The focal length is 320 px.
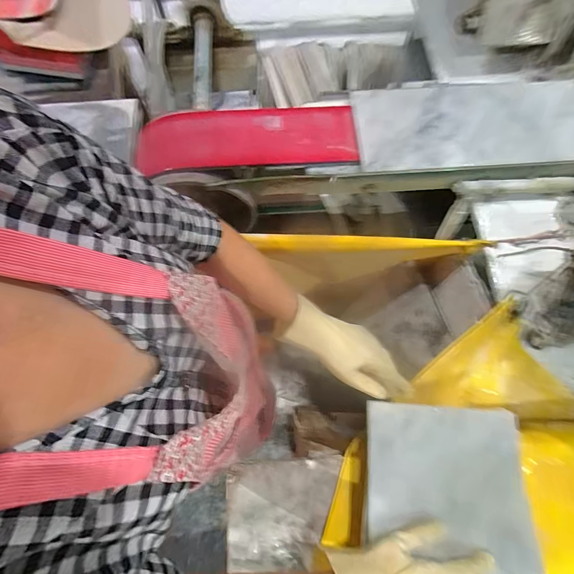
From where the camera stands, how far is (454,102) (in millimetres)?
669

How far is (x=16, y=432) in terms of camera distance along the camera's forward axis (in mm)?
158

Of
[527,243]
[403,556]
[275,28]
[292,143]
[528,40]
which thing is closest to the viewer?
[403,556]

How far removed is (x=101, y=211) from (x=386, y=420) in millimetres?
417

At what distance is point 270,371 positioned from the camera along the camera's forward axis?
4.064ft

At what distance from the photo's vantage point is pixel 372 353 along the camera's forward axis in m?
0.40

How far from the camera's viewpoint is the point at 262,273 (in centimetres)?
39.0

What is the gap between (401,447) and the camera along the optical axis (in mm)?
430

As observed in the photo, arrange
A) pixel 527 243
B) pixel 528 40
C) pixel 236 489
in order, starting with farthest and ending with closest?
pixel 528 40 > pixel 527 243 > pixel 236 489

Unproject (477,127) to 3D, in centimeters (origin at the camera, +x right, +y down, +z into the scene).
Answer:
(38.6, -32.3, 63.4)

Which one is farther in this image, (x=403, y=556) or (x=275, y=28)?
(x=275, y=28)

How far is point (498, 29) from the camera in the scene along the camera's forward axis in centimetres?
75.1

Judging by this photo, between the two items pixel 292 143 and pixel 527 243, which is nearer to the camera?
pixel 527 243

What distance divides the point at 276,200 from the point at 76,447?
81.0cm

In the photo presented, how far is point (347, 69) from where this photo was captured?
1030 millimetres

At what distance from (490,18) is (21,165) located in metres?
1.03

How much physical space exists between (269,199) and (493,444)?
2.443 ft

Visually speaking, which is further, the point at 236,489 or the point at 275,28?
the point at 275,28

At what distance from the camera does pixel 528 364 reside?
0.55m

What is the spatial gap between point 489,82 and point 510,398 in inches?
26.58

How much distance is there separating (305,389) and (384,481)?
31.82 inches

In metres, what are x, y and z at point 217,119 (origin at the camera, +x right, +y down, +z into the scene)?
(-0.142, -0.339, 0.634)

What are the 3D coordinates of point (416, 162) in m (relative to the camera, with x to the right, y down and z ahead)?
(0.250, -0.239, 0.604)
